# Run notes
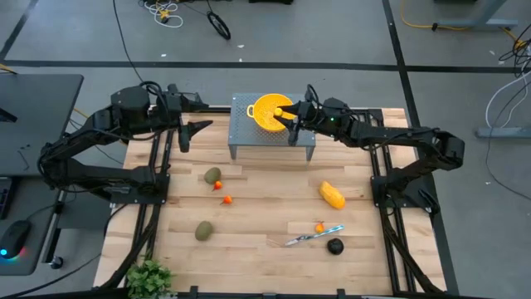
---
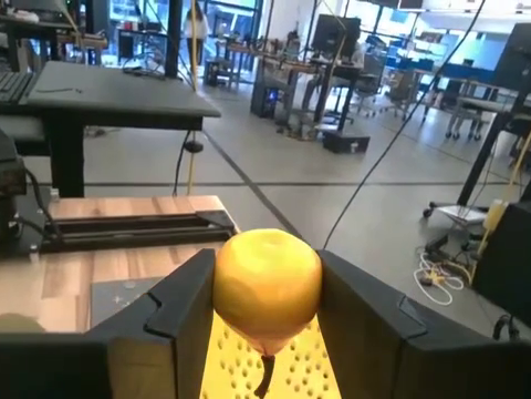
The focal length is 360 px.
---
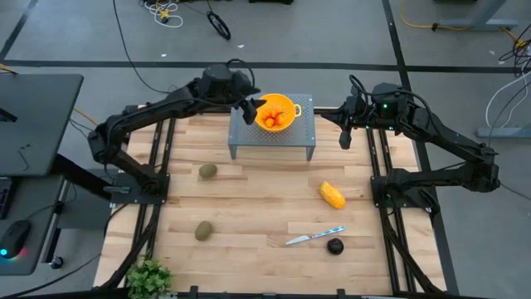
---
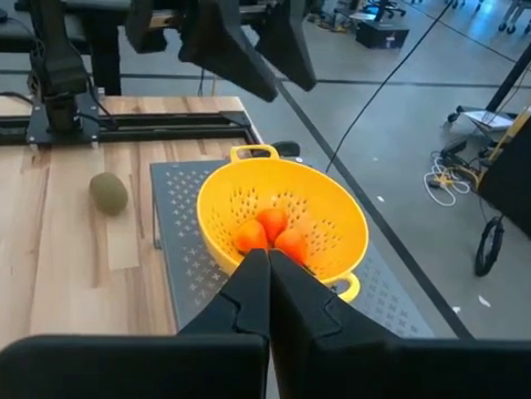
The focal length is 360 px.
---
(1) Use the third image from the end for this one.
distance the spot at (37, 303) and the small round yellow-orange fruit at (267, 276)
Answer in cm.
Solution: The 3D distance between the spot at (37, 303) and the small round yellow-orange fruit at (267, 276) comes to 47.0 cm.
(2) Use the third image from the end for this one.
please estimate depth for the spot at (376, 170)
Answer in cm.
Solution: The z-distance from the camera to the spot at (376, 170) is 418.6 cm.
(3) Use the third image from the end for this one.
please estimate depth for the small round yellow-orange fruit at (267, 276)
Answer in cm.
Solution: From the look of it, the small round yellow-orange fruit at (267, 276) is 9.4 cm from the camera.
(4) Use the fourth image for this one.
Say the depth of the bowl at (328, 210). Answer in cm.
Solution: The distance between the lens and the bowl at (328, 210) is 36.8 cm.
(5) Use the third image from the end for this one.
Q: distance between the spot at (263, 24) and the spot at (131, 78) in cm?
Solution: Between the spot at (263, 24) and the spot at (131, 78), the distance is 503.8 cm.
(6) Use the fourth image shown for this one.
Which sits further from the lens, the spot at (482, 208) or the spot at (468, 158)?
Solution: Measured from the camera, the farther of the spot at (468, 158) and the spot at (482, 208) is the spot at (468, 158).
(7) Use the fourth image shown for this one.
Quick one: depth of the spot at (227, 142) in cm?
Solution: The z-distance from the camera to the spot at (227, 142) is 77.7 cm.
